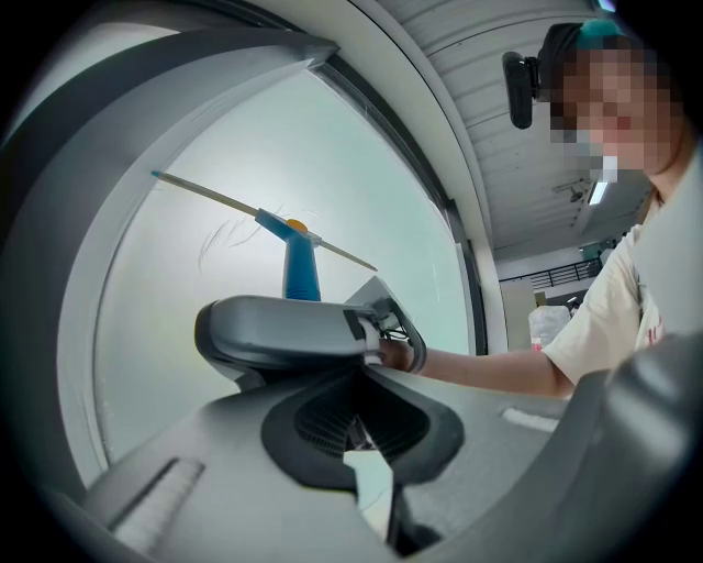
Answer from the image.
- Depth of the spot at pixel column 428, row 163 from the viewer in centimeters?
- roughly 116 centimeters
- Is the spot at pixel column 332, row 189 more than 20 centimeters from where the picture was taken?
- yes
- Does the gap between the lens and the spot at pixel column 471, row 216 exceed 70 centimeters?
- yes
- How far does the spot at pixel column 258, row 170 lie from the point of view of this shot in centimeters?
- roughly 19 centimeters
